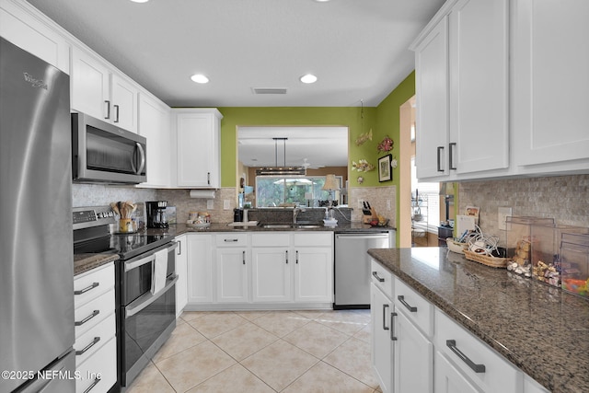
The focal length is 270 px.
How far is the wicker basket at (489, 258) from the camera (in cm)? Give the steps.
Endpoints: (464, 255), (507, 264)
Real span ≈ 22.7 cm
Span in the image = sqrt((507 - 464)^2 + (264 - 255)^2) = 44 px
Depth = focal length * real span / span in the image = 270 * 22.7 / 44 = 139.3 cm
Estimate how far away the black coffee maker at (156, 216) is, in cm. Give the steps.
Endpoints: (156, 200), (156, 228)
Real span ≈ 30.9 cm
Span in the image = 228 - 200 = 28 px
Depth = focal length * real span / span in the image = 270 * 30.9 / 28 = 298.0 cm
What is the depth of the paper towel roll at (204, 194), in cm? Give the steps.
Endpoints: (189, 194), (215, 194)
Real span ≈ 32.3 cm
Span in the image = 215 - 189 = 26 px
Depth = focal length * real span / span in the image = 270 * 32.3 / 26 = 335.4 cm
